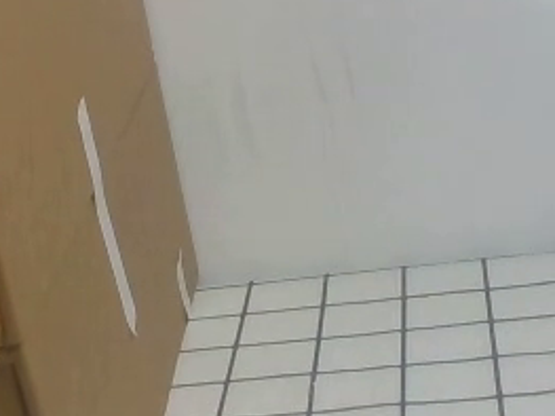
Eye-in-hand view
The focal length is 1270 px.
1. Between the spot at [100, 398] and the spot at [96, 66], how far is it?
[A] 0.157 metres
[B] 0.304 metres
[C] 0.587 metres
[A]
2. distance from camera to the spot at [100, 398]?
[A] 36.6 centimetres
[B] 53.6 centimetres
[B]
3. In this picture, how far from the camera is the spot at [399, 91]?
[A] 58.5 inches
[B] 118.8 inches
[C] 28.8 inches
[C]
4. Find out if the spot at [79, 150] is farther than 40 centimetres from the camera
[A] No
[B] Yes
[B]
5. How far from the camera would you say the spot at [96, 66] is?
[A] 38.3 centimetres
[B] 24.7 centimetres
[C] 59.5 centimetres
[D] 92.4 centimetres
[C]
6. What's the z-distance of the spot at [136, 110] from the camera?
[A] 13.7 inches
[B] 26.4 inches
[B]
